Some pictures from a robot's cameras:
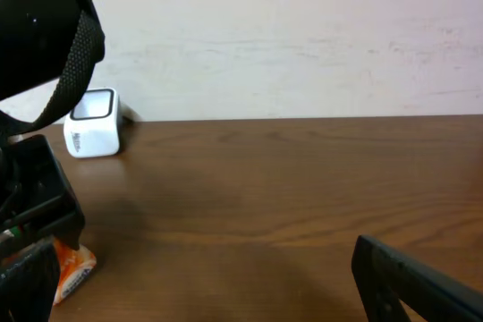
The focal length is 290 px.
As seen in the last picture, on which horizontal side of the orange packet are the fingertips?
right
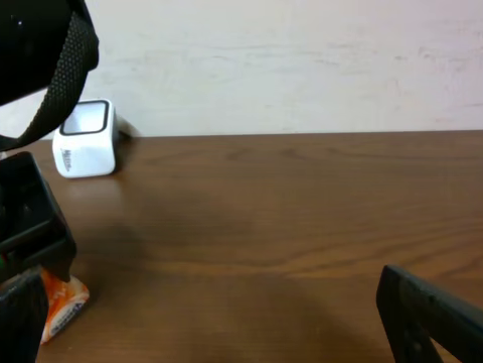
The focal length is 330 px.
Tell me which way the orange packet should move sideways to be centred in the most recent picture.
right
